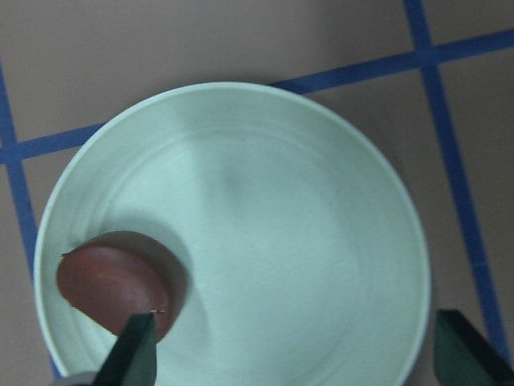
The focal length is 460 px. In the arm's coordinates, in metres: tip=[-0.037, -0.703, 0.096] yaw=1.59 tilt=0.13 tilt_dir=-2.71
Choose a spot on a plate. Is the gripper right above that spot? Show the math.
Plate: pixel (287, 218)
Where the gripper would land: (288, 266)
Gap right in the image ~ 0.000 m
Gap up in the image ~ 0.026 m
Image right, in the arm's axes = (cos(yaw), sin(yaw)) = (cos(1.59), sin(1.59)) = (-0.019, 1.000)
Image up, in the arm's axes = (-sin(yaw), cos(yaw)) = (-1.000, -0.019)
Move = gap right * image right + gap up * image up = 0.000 * (-0.019, 1.000) + 0.026 * (-1.000, -0.019) = (-0.026, 0.000) m
New position = tip + move = (-0.037, -0.703) + (-0.026, 0.000) = (-0.063, -0.703) m
Length of the move = sqrt((-0.026)**2 + 0.000**2) = 0.026 m
Lined up (within 0.02 m)? 0.026 >= 0.02, so no
